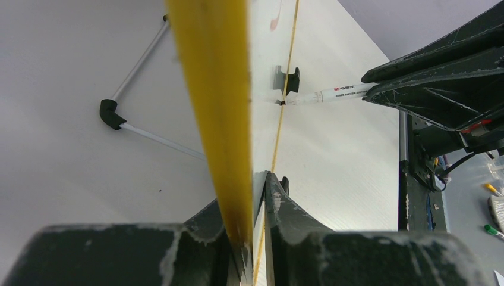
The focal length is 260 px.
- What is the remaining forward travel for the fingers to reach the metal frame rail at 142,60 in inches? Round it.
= 5
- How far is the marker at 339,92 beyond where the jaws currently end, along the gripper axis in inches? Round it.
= 3
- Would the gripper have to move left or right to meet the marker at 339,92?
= right
